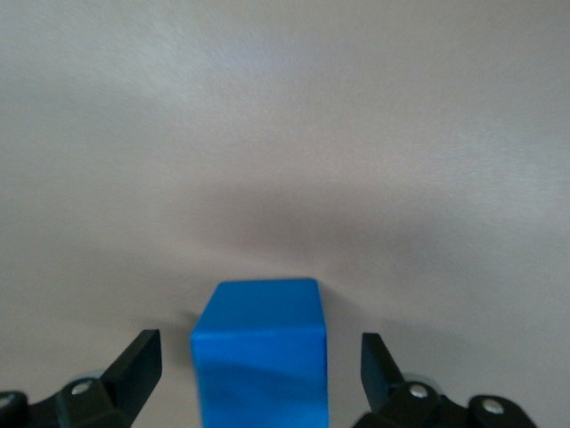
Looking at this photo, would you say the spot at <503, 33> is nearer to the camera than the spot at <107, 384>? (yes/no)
no
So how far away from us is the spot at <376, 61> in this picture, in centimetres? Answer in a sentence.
The estimated depth of the spot at <376, 61> from the camera is 14.9cm.
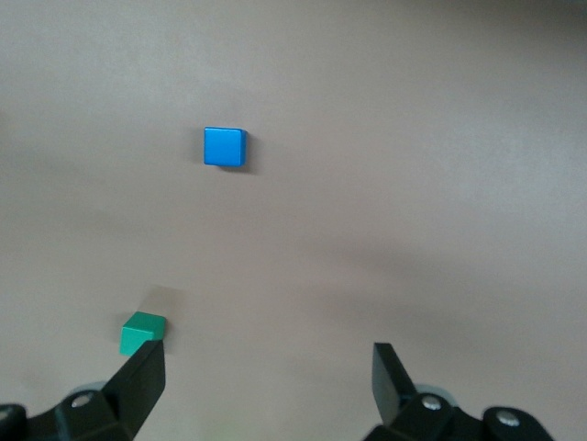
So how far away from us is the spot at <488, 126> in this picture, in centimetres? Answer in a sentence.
The estimated depth of the spot at <488, 126> from the camera is 51.8cm.
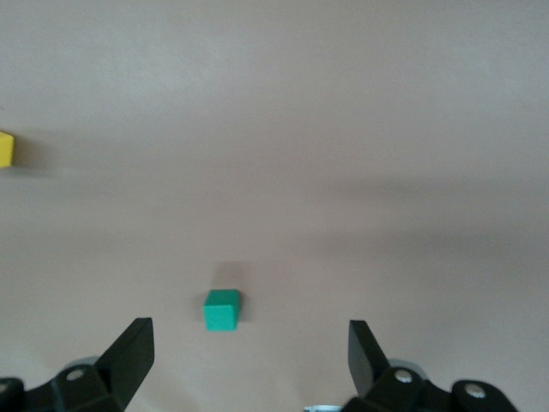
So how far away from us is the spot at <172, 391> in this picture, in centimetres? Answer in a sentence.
The estimated depth of the spot at <172, 391> from the camera is 64.6cm.
